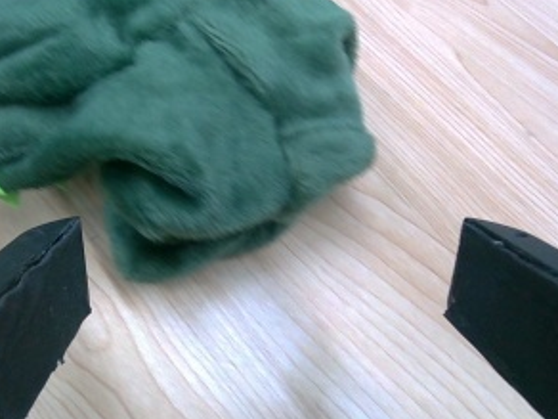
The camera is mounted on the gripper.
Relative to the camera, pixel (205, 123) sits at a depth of 121 mm.
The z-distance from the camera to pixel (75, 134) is 110 mm.
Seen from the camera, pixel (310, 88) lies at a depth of 139 mm.
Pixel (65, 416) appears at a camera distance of 127 mm.
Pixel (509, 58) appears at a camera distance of 243 mm.
